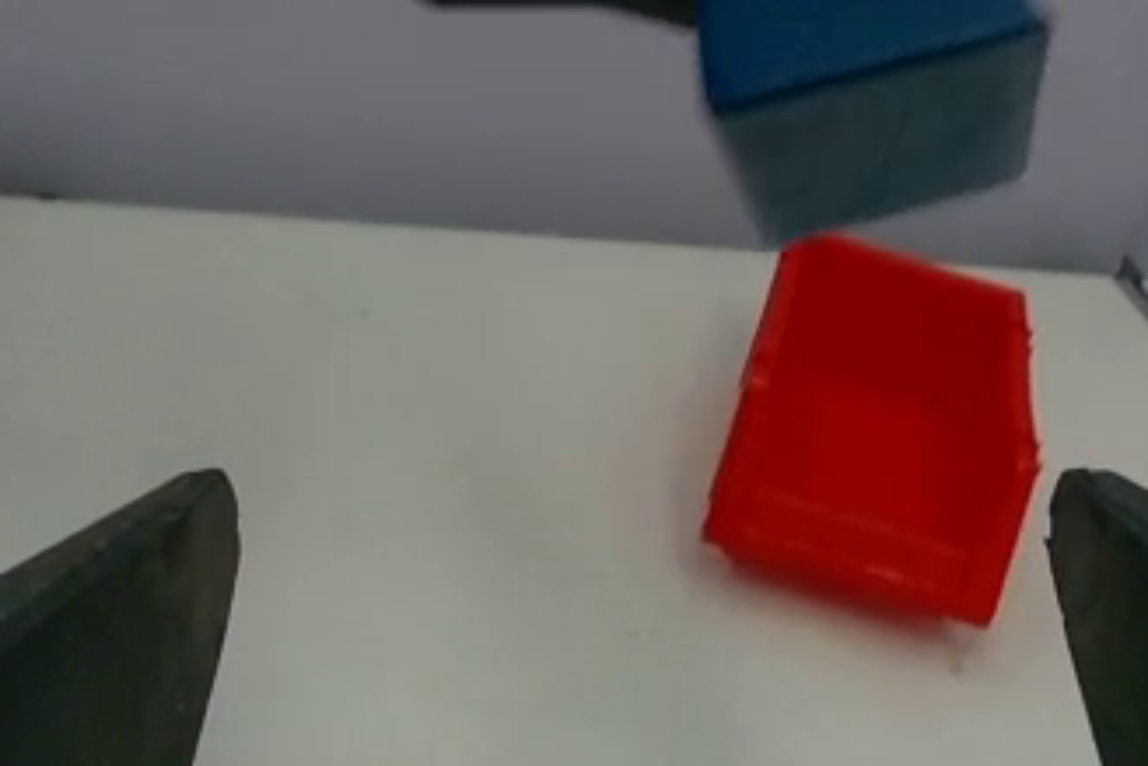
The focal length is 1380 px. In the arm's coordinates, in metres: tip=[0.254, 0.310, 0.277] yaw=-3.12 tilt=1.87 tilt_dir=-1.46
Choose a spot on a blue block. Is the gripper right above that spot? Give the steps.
Blue block: pixel (869, 71)
Spot straight below the gripper: (655, 467)
Gap right in the picture ≈ 0.007 m
Gap up in the picture ≈ 0.001 m
Picture right, in the arm's axes = (cos(yaw), sin(yaw)) = (cos(-3.12), sin(-3.12)) = (-1.000, -0.022)
Picture up, in the arm's axes = (-sin(yaw), cos(yaw)) = (0.022, -1.000)
Move = gap right × picture right + gap up × picture up = 0.007 × (-1.000, -0.022) + 0.001 × (0.022, -1.000) = (-0.007, -0.001) m
Target = tip + move = (0.254, 0.310) + (-0.007, -0.001) = (0.247, 0.309) m
Distance to move = √((-0.007)² + (-0.001)²) = 0.007 m
Lined up (within 0.02 m)? 0.007 < 0.02, so yes
